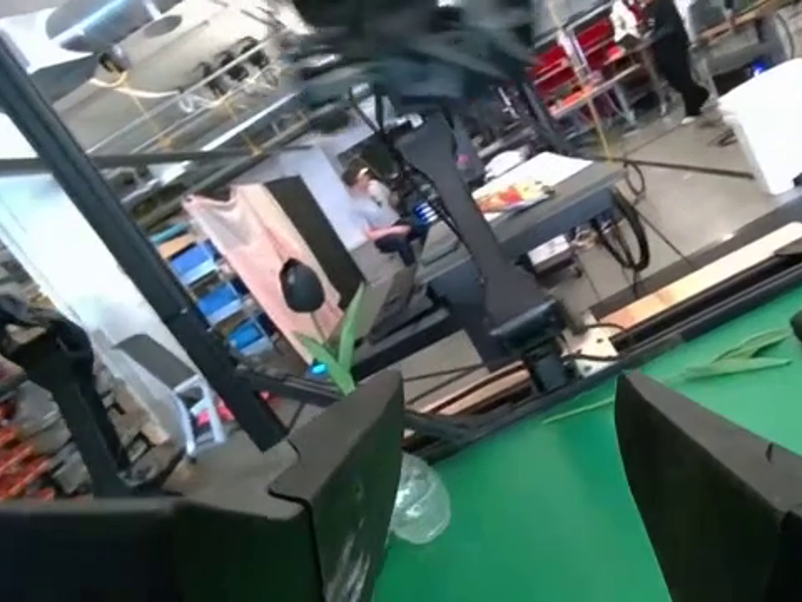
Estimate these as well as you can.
1. Is the broad green leaf located at 348,333 less than 8 inches from the gripper's fingertips? Answer in JSON.
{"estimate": false}
